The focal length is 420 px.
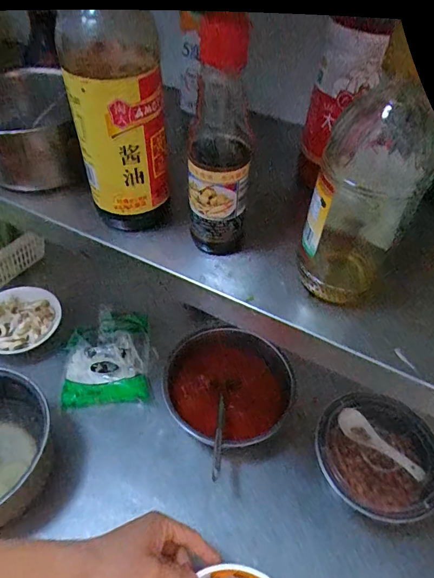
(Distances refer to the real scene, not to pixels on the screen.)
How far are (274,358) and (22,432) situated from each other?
0.39m

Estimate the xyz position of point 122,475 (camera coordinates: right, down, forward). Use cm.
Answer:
(-13.7, 27.1, 60.2)

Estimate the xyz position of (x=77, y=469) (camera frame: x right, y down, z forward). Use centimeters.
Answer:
(-20.1, 26.0, 59.9)

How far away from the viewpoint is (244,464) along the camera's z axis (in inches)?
24.02

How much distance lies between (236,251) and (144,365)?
0.41 m

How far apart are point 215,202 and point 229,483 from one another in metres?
0.45

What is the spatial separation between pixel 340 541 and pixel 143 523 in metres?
0.28

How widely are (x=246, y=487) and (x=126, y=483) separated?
0.17 m

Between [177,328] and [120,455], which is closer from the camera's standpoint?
[120,455]

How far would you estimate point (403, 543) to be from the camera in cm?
54.0

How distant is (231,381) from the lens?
67.4 cm

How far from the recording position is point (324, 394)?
61.8cm

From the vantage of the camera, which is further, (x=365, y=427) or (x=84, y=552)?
(x=365, y=427)

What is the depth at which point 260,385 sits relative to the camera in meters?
0.66

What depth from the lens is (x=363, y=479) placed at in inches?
21.78

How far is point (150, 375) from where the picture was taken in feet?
2.28

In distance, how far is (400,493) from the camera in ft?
1.76

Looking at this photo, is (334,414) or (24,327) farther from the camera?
(24,327)

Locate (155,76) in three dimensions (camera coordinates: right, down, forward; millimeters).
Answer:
(-43, -149, 291)

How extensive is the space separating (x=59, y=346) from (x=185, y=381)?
0.744ft

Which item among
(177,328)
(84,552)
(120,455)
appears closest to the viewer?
(84,552)

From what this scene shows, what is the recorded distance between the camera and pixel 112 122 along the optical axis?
290mm

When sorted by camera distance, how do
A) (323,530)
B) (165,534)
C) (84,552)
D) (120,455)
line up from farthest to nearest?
(120,455) > (323,530) > (165,534) > (84,552)
